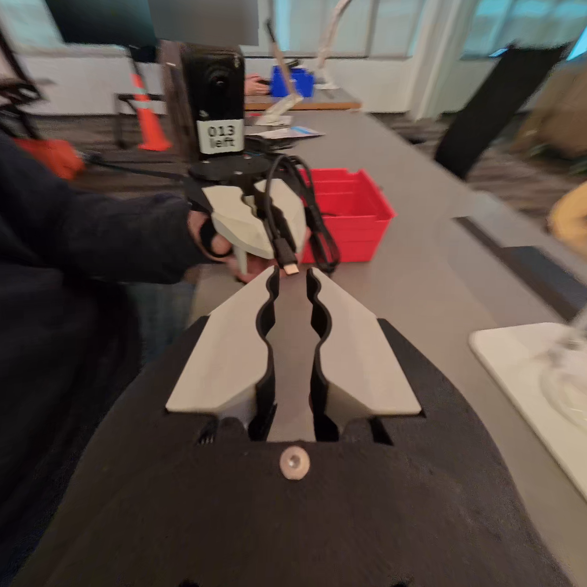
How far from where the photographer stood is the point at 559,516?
0.224 metres

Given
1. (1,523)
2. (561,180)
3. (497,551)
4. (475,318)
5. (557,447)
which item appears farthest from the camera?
(561,180)

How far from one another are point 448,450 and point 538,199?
313.9cm

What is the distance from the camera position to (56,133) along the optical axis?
323.6cm

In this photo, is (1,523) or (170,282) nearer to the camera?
(1,523)

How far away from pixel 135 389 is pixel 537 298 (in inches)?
22.35

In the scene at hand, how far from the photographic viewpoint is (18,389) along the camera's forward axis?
0.714ft

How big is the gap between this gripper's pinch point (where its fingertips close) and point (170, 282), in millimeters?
257

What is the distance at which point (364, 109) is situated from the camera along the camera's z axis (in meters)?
4.373

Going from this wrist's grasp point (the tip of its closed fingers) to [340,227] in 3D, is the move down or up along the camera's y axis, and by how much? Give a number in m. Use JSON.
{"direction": "up", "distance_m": 0.095}

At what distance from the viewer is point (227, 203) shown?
0.576 feet

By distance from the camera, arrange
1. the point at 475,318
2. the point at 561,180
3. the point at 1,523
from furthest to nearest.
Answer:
1. the point at 561,180
2. the point at 475,318
3. the point at 1,523

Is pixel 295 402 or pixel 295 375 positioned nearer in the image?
pixel 295 402

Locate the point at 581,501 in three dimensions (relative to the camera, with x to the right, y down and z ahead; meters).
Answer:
(0.271, 0.196, 0.232)

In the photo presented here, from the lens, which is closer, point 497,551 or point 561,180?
point 497,551

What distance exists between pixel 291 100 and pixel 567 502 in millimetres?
1532

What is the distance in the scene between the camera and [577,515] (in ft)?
0.737

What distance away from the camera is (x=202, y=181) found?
0.205 m

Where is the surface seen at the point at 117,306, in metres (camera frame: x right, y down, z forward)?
(-0.262, 0.019, 0.367)

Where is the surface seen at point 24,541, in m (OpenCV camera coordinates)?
(-0.235, 0.217, 0.215)

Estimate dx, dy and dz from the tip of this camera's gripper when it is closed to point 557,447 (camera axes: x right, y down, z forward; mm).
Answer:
(278, 177, 107)

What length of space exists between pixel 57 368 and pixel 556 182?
149.84 inches

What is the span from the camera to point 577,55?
3.866m

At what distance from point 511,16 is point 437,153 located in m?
4.948

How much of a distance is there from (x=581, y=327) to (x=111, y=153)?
393.2cm

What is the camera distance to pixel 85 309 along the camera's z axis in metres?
0.306

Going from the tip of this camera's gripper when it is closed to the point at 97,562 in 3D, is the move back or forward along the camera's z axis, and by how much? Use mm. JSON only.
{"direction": "back", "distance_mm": 115}
